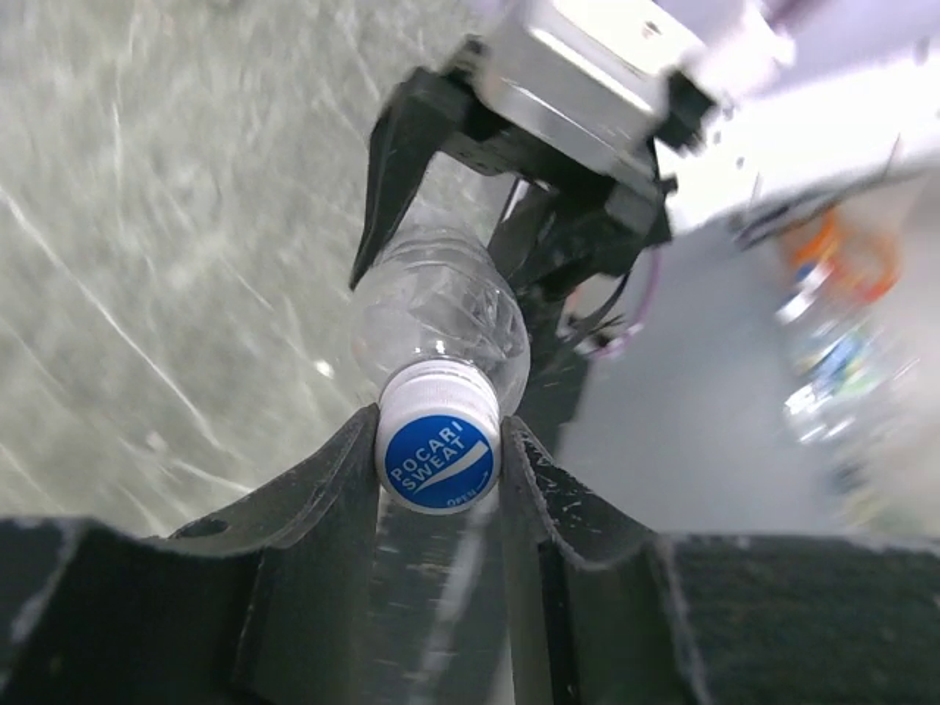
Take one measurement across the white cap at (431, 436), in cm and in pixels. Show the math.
True span ≈ 2.8 cm
Endpoints: (376, 436), (500, 436)
Span in pixels = 500 - 376 = 124 px
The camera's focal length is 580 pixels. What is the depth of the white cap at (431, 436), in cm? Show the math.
Depth = focal length × true span / span in pixels = 580 × 2.8 / 124 = 13.1 cm
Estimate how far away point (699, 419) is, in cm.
55.8
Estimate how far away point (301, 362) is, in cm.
36.9
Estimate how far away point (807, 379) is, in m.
0.667
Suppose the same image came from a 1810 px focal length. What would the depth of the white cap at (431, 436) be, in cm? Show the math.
Depth = focal length × true span / span in pixels = 1810 × 2.8 / 124 = 40.9 cm
